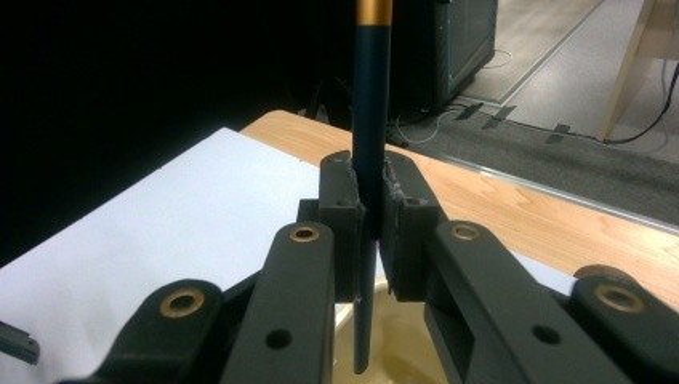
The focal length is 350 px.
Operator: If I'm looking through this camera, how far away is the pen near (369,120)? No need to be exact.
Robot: 0.09 m
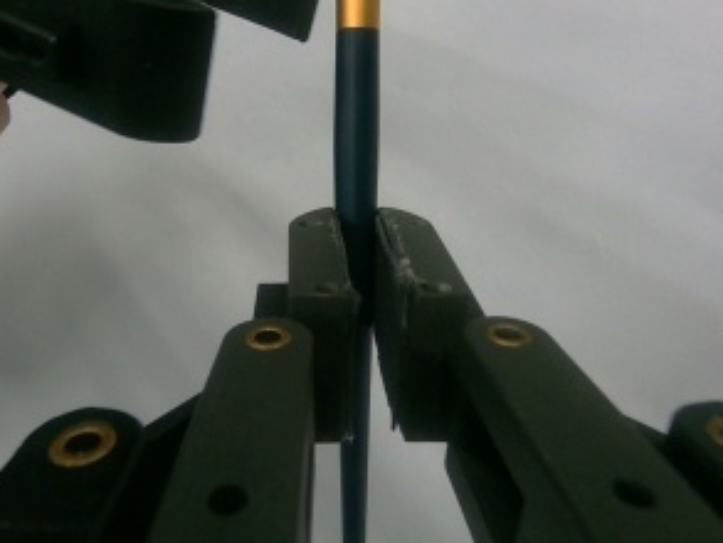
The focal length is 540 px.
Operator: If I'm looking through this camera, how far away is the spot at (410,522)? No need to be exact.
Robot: 0.16 m
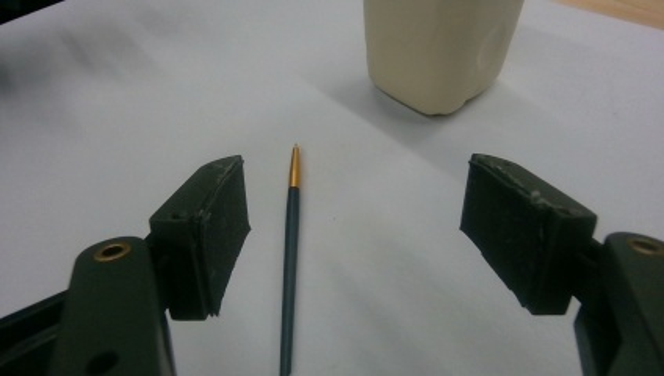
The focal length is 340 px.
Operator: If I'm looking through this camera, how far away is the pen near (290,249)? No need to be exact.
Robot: 0.19 m
